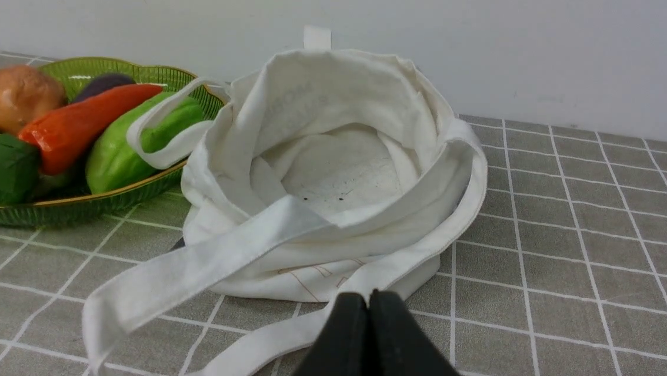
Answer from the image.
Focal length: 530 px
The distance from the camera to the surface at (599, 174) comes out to 507 millimeters.
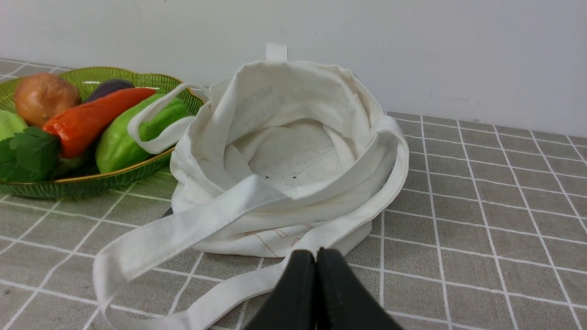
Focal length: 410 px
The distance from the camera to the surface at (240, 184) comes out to 272 millimeters.
